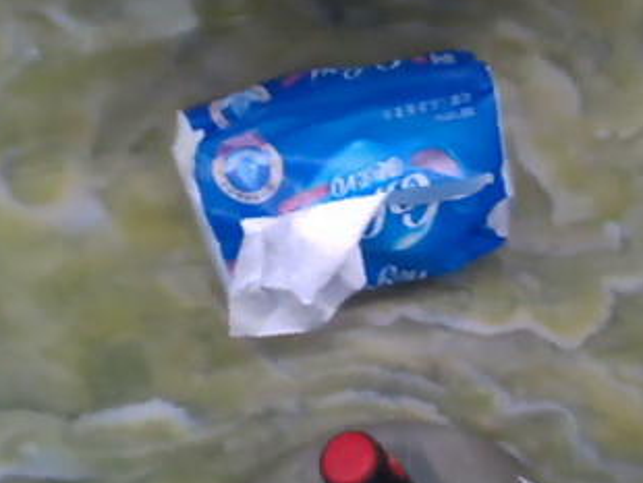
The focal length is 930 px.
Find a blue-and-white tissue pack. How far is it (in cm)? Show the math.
Pixel: (349, 185)
Opposite edges: (318, 69), (386, 284)
Apparent size = sqrt((386 - 318)^2 + (284 - 69)^2) = 225 px
Actual size: about 10.5 cm
Distance = focal length * actual size / apparent size = 930 * 10.5 / 225 = 43.4 cm
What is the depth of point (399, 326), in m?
0.503
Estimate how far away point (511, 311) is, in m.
0.508
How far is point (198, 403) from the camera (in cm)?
50.3
